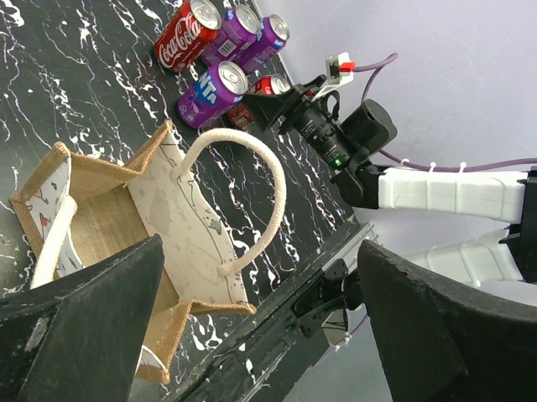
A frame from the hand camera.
Query: Estimate the physical length of the purple Fanta can @ [221, 87] from the picture. Give it in centimetres.
Result: 12.3 centimetres
Query: Please work out how wide the purple Fanta can @ [221, 87] is. Give it in centimetres.
Result: 6.1 centimetres
Query: Compare the bag @ [146, 197] with the red can @ [274, 84]: which one is closer to the camera?
Result: the bag
Query: How far into the scene is the purple Fanta can @ [221, 87], counting from the camera? Give it in centimetres.
Result: 46.8 centimetres
